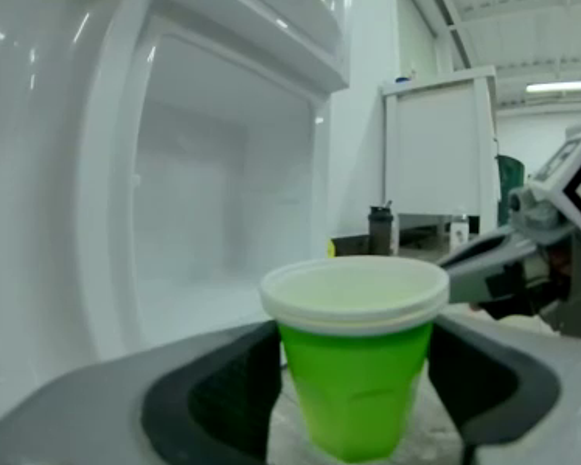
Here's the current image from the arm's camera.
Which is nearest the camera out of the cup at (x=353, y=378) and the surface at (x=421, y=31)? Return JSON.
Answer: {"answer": "cup at (x=353, y=378)"}
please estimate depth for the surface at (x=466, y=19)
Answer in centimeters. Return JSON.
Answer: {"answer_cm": 195}
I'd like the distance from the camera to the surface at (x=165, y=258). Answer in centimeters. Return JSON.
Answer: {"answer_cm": 36}
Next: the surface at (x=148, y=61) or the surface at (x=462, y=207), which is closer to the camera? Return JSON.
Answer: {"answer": "surface at (x=148, y=61)"}
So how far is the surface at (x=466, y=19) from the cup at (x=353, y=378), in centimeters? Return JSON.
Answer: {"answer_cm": 443}
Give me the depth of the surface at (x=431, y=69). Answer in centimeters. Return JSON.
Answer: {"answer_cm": 212}
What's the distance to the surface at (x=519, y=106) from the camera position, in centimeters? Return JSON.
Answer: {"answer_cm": 325}
